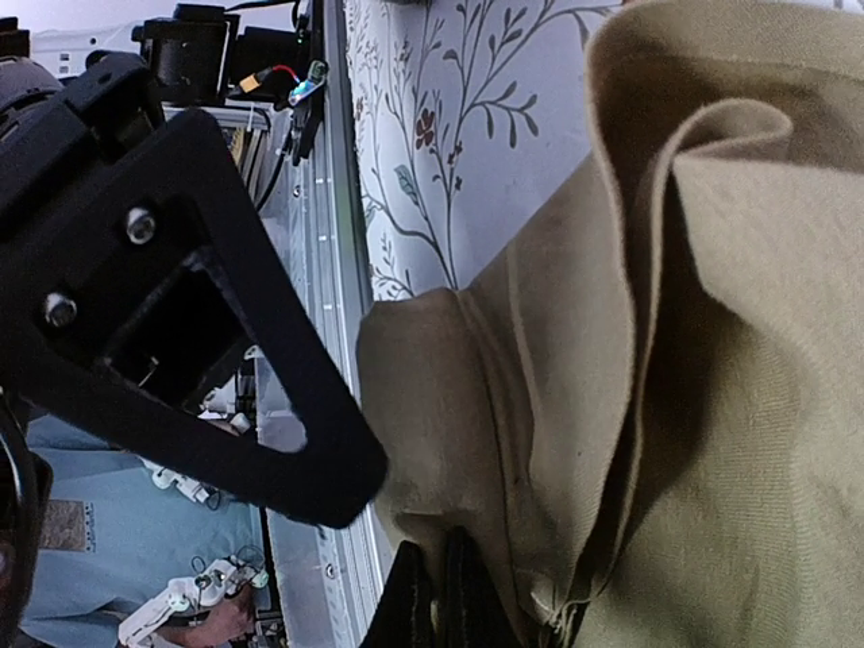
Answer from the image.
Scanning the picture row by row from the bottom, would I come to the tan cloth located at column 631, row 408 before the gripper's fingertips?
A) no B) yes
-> A)
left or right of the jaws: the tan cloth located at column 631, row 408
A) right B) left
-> A)
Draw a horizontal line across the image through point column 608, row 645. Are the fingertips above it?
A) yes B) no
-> A)
